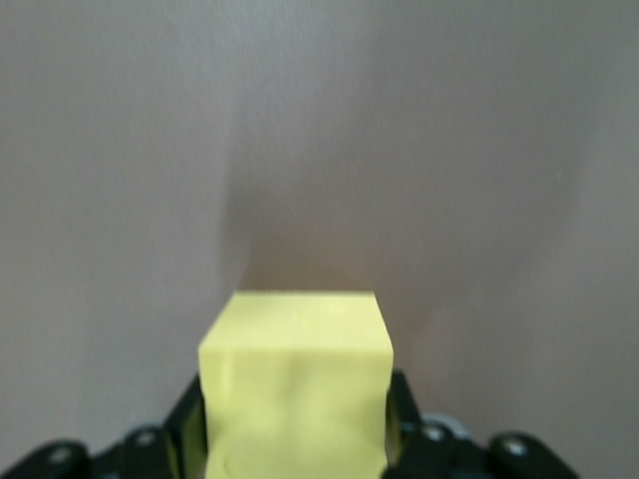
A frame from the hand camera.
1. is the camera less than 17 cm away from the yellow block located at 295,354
yes
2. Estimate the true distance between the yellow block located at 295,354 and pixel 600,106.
They're about 16 cm apart.
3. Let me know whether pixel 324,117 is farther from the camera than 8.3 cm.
yes
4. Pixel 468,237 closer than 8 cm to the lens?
no
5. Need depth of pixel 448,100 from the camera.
It's about 18 cm away.
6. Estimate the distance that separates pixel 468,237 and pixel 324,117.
About 8 cm, straight-line.
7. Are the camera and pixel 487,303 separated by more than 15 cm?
yes
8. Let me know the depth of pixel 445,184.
Somewhere near 18 cm.
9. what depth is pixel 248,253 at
Pixel 248,253 sits about 19 cm away.
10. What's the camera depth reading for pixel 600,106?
Around 18 cm.
